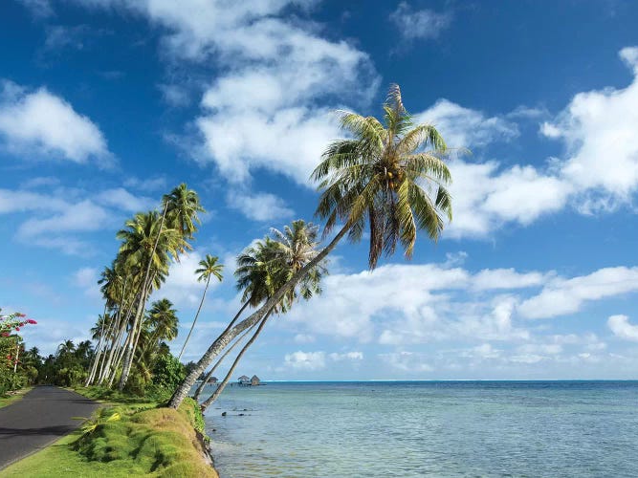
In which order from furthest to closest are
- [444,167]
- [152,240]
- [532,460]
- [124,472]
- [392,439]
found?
1. [152,240]
2. [392,439]
3. [532,460]
4. [444,167]
5. [124,472]

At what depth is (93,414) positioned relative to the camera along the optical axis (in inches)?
995

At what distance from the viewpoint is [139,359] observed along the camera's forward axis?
6928 centimetres

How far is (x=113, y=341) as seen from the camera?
5603 cm

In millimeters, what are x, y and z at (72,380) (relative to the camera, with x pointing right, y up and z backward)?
(-36699, -20971, -73607)

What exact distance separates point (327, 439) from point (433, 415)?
25441 mm

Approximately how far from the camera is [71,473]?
11249 mm

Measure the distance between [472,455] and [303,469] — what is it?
10.3m

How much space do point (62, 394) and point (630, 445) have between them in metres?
48.3

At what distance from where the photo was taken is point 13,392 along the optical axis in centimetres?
4944

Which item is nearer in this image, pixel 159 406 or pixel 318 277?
pixel 159 406

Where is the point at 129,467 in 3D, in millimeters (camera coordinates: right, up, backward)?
(-4504, -5448, -11772)

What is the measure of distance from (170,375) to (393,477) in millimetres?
27836

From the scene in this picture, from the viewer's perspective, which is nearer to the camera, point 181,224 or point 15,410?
point 15,410

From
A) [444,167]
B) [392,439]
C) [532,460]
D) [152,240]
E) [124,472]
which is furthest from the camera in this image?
[152,240]

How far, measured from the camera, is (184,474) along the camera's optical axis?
10.8 m

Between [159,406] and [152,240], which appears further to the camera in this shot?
[152,240]

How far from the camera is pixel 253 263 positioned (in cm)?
3644

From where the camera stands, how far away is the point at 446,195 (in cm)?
2068

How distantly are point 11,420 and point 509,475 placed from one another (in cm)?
2257

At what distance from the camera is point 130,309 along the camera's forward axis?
160 feet

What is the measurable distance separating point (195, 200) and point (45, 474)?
1405 inches

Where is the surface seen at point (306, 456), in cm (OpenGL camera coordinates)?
(-60, -1047, -2382)
